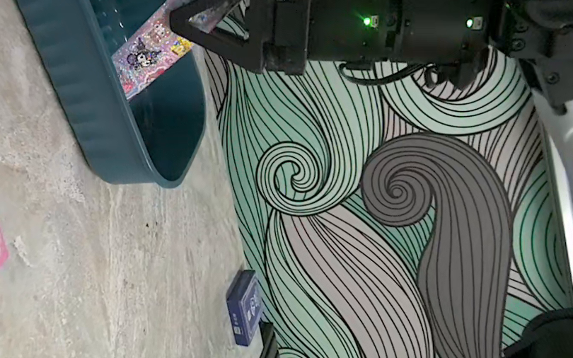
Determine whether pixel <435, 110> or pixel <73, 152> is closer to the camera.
pixel <73, 152>
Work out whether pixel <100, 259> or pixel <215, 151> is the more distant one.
pixel <215, 151>
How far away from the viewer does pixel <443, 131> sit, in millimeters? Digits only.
760
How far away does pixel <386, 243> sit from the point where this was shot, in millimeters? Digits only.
810
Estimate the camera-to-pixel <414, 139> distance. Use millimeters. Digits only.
768
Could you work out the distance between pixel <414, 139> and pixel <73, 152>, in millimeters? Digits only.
532
